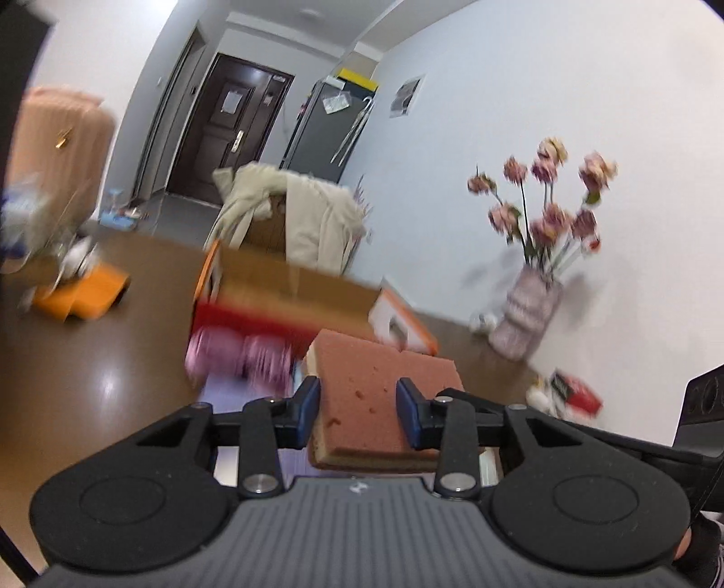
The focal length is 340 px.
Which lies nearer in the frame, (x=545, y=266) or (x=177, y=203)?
(x=545, y=266)

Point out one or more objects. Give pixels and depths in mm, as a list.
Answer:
- pale yellow underlayer (369, 462): 123 mm

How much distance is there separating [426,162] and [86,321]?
1721 millimetres

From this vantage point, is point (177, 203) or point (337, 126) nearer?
point (337, 126)

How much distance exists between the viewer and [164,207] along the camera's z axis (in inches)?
133.92

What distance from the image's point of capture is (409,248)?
5.405 feet

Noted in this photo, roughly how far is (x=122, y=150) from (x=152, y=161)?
1197 millimetres

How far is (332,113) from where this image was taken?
2762mm

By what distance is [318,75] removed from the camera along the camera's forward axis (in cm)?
391.9

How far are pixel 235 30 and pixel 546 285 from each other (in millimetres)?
4975

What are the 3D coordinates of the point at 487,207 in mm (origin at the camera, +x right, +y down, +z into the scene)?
(478, -358, 1184)

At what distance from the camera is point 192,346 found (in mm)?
308

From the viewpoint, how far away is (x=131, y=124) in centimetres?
206.9

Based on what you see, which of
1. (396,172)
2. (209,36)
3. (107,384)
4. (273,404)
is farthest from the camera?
(209,36)

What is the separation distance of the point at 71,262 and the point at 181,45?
3.307 m

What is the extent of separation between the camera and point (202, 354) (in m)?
0.297

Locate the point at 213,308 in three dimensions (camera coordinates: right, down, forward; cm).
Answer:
(-15.7, 0.7, 33.7)

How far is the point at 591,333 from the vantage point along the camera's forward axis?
707 millimetres
